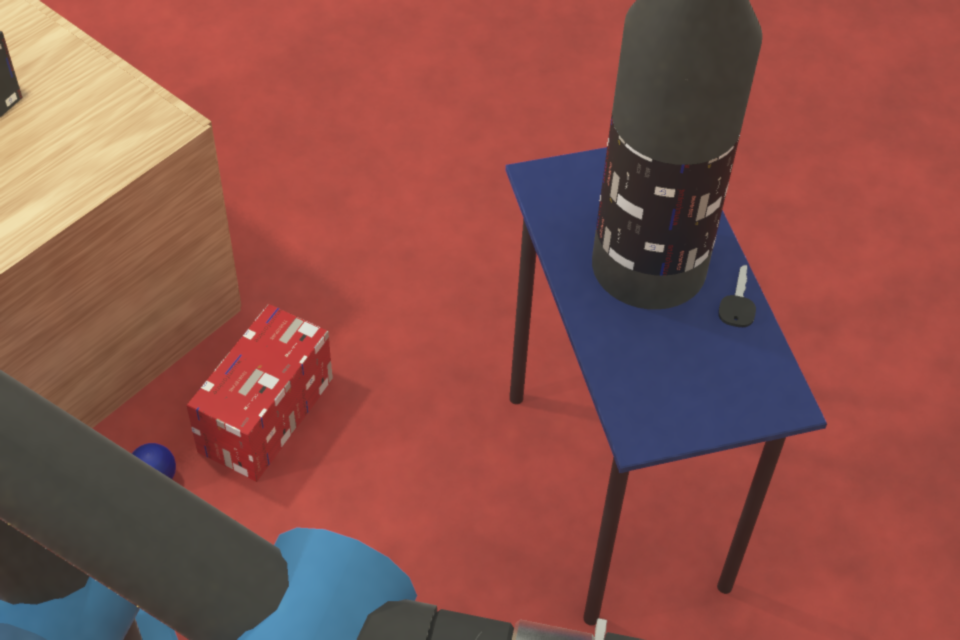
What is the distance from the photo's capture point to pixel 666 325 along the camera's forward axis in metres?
1.074

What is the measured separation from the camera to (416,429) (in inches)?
53.72

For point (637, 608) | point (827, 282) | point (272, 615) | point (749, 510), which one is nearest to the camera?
point (272, 615)

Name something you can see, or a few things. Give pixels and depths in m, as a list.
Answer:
- key (738, 305): 1.083 m

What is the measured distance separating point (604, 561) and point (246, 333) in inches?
15.73

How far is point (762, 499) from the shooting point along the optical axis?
114.4 cm

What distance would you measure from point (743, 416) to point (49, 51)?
0.700 m

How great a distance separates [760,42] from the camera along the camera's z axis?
0.917 meters

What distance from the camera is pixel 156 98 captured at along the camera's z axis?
1.262m

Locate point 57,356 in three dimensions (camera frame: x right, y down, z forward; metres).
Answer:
(-0.364, 0.031, 1.253)

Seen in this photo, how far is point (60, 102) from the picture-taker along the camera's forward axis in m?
1.256

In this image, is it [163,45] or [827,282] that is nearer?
[827,282]

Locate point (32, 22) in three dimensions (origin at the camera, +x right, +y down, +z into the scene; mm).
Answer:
(-405, -269, 1317)

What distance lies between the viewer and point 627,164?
3.221ft

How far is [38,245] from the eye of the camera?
1157 millimetres

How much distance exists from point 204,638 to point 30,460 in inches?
5.75

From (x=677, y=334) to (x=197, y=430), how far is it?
0.472 m

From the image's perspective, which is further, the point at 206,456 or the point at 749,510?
the point at 206,456
